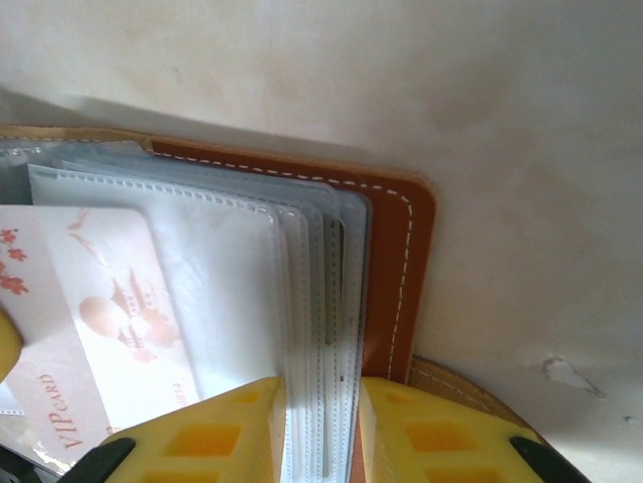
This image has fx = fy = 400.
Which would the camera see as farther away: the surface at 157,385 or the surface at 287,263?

The surface at 157,385.

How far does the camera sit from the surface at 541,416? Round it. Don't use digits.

Eight centimetres.

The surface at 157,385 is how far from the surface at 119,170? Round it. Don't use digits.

Six centimetres.

